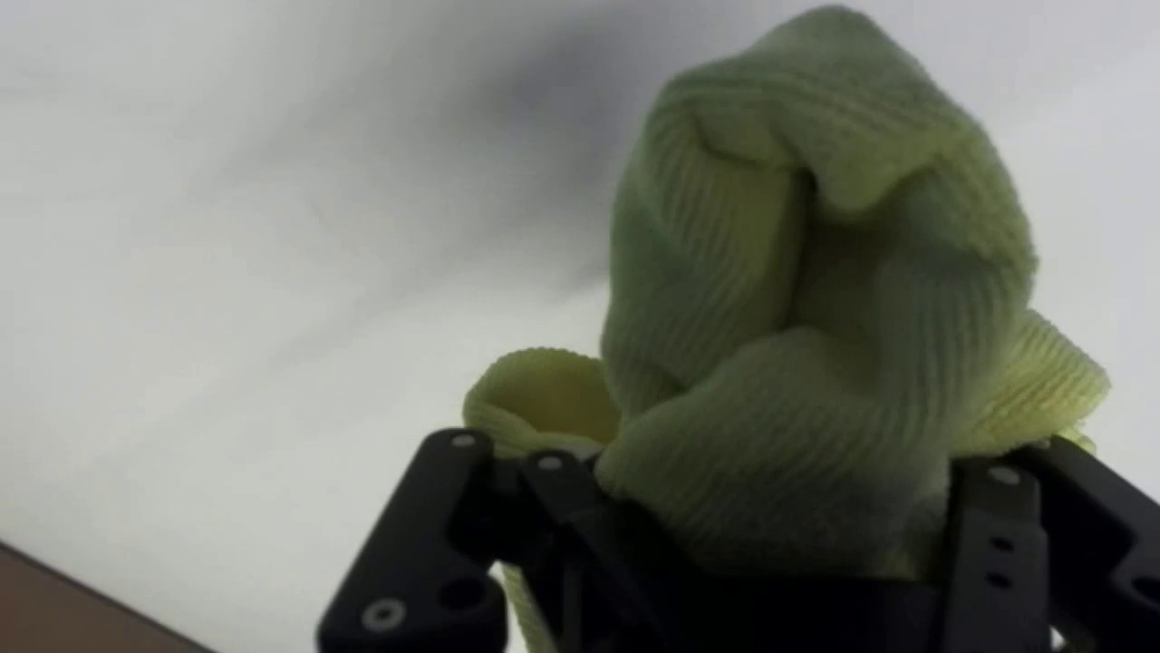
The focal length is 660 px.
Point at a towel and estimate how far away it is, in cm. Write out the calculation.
Pixel: (831, 355)
Opposite edges: (691, 556), (971, 117)
Size in pixels = √((971 − 691)² + (556 − 117)²) = 521 px
Physical size ≈ 6.6 cm
Distance = focal length × physical size ÷ size in pixels = 660 × 6.6 ÷ 521 = 8.4 cm
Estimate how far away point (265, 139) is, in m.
0.24
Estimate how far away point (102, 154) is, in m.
0.23
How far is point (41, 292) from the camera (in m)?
0.25
